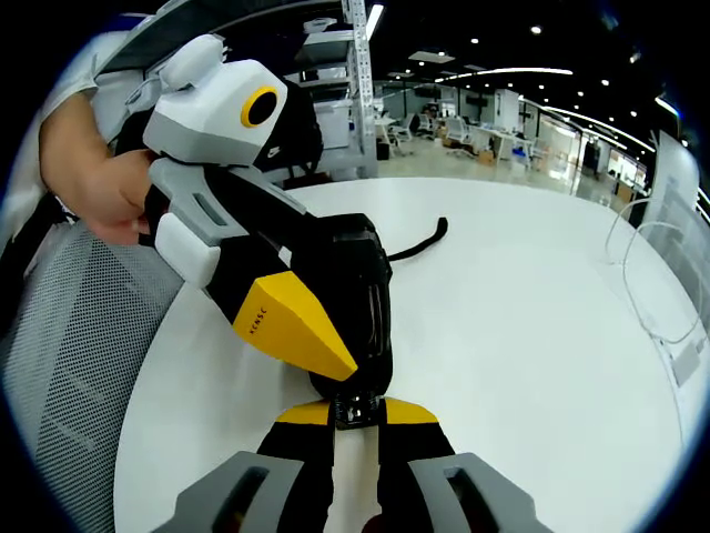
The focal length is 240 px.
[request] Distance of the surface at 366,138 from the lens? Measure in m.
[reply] 0.800 m
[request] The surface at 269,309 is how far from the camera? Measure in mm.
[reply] 77 mm
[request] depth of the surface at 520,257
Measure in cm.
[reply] 22.9 cm
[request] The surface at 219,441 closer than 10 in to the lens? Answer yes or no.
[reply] yes
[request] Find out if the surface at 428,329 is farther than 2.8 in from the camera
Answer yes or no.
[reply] yes
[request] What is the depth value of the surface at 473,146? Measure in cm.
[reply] 359.2 cm
